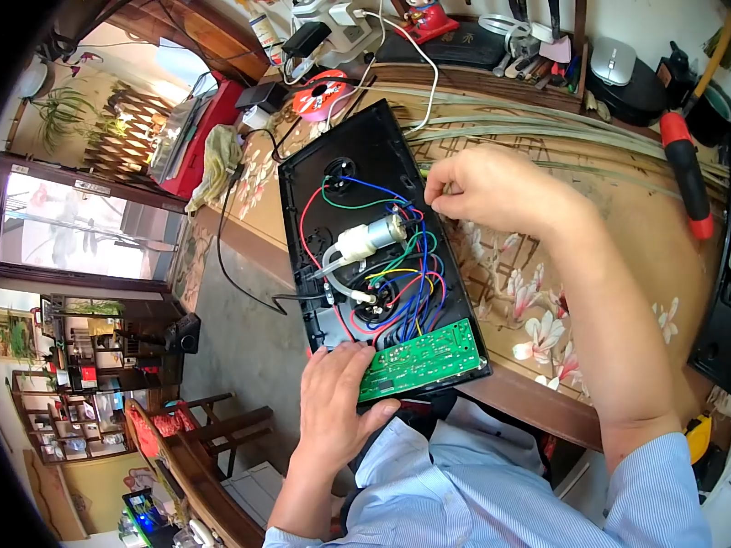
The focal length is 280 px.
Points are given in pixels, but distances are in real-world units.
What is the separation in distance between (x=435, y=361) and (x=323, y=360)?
0.119 metres

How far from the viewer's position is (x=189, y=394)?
6.503 ft

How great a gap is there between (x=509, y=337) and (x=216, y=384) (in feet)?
6.670

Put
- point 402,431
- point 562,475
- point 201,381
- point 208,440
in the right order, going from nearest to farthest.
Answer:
point 402,431 < point 562,475 < point 208,440 < point 201,381

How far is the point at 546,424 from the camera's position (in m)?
0.224

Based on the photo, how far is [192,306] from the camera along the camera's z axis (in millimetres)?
1923

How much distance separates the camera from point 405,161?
0.311 m

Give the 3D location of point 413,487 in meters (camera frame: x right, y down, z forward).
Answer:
(0.050, 0.256, 0.262)

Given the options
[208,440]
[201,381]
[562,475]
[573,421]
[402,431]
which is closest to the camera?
[573,421]

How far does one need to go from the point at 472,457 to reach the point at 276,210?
0.503m

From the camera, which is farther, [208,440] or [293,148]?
[208,440]

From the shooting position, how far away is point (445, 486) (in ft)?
0.791

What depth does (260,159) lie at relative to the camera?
1.594 feet

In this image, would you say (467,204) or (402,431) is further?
(402,431)

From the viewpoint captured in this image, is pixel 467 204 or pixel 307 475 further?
pixel 307 475

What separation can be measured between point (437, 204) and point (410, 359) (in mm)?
151

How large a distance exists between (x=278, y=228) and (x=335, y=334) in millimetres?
207

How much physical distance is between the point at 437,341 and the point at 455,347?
2.0cm

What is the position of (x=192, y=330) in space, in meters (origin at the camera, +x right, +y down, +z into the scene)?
(-1.335, 0.414, 1.823)

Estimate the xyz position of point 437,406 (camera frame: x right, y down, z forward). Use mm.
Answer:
(134, 258, 492)

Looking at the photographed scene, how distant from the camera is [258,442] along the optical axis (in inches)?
50.56

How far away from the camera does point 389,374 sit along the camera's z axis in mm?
261

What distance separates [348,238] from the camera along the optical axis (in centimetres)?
29.5
